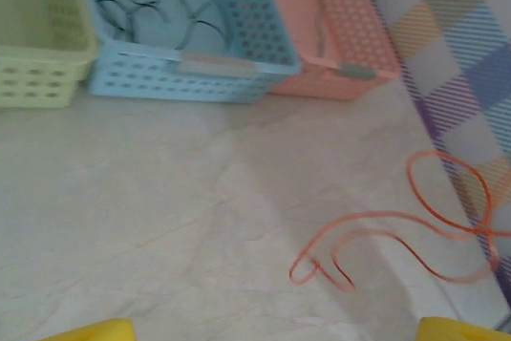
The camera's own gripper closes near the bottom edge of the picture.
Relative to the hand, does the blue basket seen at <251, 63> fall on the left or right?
left

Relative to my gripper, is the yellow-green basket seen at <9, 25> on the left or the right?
left

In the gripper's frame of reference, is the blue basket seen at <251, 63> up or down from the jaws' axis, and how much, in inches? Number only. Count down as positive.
-1.2

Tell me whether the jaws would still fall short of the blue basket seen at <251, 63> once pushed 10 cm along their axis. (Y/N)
Y

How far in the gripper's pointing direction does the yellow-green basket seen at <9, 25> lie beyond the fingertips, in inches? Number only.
11.2

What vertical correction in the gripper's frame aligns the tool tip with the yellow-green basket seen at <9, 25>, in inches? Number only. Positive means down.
-2.5

